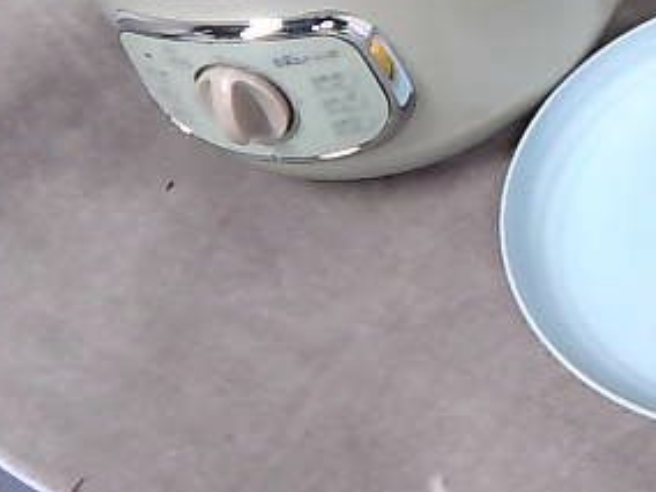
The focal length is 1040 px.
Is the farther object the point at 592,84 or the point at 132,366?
the point at 132,366

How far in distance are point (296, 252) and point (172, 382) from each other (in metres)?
0.081

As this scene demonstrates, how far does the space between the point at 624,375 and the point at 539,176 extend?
99 millimetres

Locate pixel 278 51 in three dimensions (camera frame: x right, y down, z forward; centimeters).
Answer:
(-1.8, -7.1, 39.4)

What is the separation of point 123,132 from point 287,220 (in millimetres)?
123

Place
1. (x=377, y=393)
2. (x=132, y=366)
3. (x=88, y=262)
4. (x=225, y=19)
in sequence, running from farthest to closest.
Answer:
(x=88, y=262)
(x=132, y=366)
(x=377, y=393)
(x=225, y=19)

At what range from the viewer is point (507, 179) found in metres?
0.432

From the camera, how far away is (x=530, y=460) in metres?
0.386

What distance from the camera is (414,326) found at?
438mm

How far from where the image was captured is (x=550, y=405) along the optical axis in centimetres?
39.5

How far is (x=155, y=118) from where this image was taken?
563mm

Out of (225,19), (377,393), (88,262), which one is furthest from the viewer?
(88,262)

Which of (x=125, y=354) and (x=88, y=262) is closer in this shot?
(x=125, y=354)

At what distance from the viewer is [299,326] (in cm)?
46.0

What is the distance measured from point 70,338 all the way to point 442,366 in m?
0.187

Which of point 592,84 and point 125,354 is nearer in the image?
point 592,84

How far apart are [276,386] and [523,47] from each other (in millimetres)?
175

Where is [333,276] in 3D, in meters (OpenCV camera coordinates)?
(0.003, 0.013, 0.468)

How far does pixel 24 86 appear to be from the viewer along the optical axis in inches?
24.24

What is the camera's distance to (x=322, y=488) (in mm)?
414

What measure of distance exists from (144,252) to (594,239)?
219 millimetres

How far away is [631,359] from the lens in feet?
1.270

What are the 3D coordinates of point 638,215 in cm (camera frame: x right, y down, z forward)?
(12.7, -1.3, 42.0)
